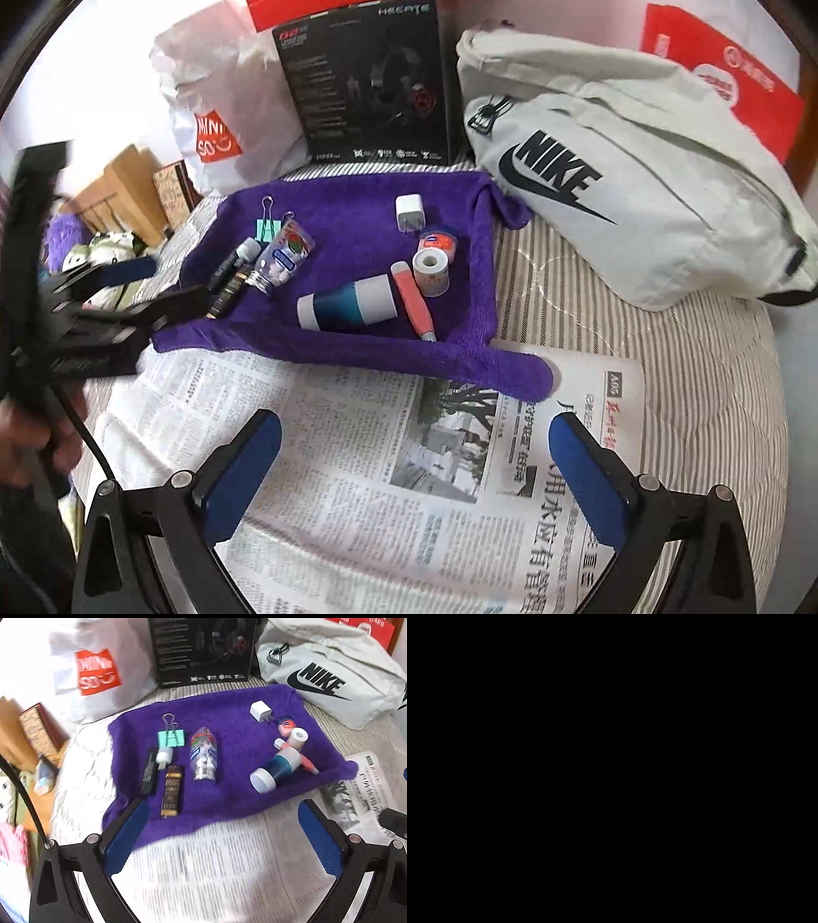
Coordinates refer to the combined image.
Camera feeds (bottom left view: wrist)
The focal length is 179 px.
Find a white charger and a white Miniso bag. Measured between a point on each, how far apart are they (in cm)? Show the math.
White charger: pixel (261, 711), depth ≈ 30.6 cm
White Miniso bag: pixel (98, 662), depth ≈ 21.2 cm
Gap in the image plane ≈ 27.8 cm
Depth gap = 30.6 − 21.2 = 9.4 cm
Straight-line distance = √(gap in the image plane² + depth gap²) = √(27.8² + 9.4²) = 29.3 cm
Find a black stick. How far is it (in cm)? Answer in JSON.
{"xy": [149, 771], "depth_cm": 24.4}
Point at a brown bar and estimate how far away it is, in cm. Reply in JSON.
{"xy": [172, 790], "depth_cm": 23.0}
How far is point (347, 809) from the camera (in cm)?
22.7
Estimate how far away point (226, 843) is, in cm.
20.5
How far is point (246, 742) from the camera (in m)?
0.295
